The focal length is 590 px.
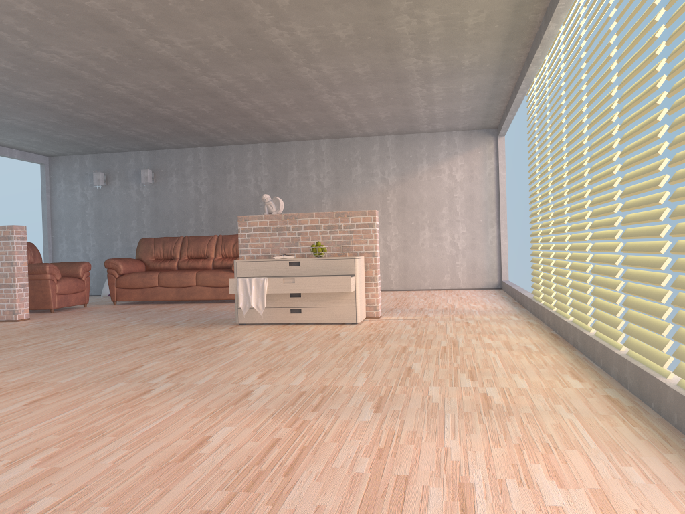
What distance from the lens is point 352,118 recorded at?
8.09m

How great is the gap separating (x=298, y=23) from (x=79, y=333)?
328cm

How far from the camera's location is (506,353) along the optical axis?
3708 millimetres

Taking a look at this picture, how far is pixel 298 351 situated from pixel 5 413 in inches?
72.8

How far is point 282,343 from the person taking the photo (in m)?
4.42

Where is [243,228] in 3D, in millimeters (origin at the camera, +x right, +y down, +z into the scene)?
(-999, -288, 6009)

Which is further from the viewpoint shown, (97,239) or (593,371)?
(97,239)

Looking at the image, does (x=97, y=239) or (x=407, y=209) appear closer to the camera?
(x=407, y=209)

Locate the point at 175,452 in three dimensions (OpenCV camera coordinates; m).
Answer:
(-0.57, 0.67, 2.04)

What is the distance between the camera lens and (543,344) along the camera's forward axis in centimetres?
401

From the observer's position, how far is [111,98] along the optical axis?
673 cm

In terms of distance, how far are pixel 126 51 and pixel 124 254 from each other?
5.65 metres

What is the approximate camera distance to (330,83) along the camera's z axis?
639 cm

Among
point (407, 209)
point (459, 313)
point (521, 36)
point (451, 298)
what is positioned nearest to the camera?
point (521, 36)

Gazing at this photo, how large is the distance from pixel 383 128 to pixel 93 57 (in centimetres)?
454

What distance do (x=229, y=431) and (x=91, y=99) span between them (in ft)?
18.5

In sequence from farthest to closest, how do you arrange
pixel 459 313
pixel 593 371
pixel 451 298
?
pixel 451 298 → pixel 459 313 → pixel 593 371

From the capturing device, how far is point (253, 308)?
553 centimetres

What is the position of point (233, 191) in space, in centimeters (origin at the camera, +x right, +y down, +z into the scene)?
(-182, -108, 985)

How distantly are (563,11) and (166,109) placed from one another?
483 cm

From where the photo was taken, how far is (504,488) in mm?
1657

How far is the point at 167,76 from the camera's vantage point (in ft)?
19.5
